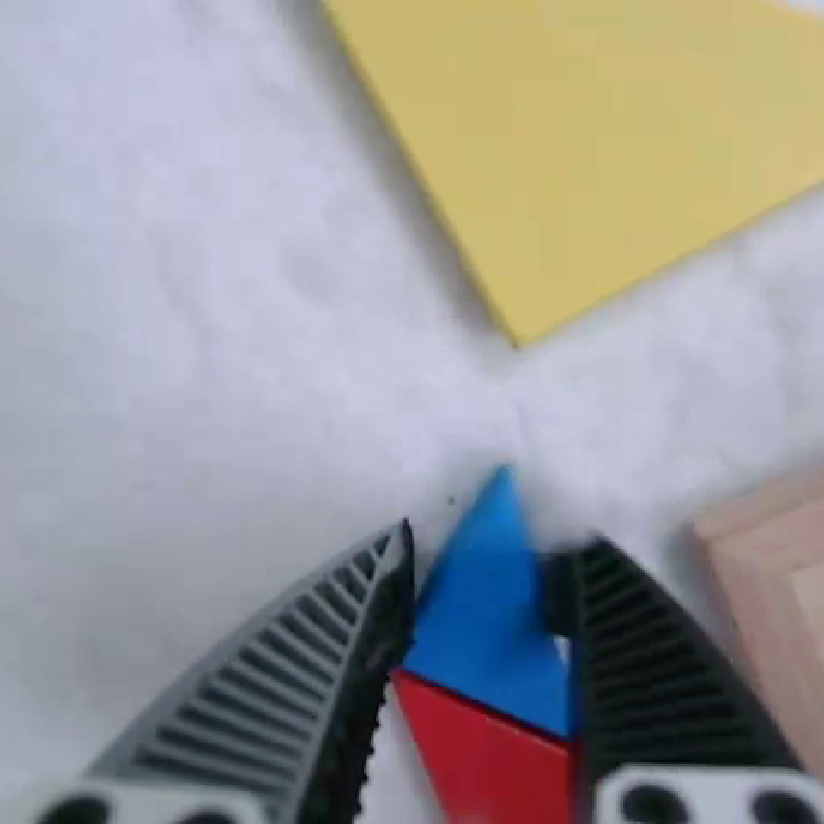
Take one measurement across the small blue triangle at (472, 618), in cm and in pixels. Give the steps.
True span ~ 1.9 cm
Opposite edges: (415, 633), (538, 601)
Span in pixels = sqrt((538 - 415)**2 + (633 - 601)**2) = 127 px
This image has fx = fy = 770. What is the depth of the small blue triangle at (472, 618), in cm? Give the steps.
Depth = focal length * true span / span in pixels = 770 * 1.9 / 127 = 11.5 cm
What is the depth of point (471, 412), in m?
0.11
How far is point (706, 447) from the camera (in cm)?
11.5
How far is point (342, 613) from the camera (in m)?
0.10
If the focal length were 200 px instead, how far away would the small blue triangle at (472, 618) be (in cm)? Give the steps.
Depth = focal length * true span / span in pixels = 200 * 1.9 / 127 = 3.0 cm
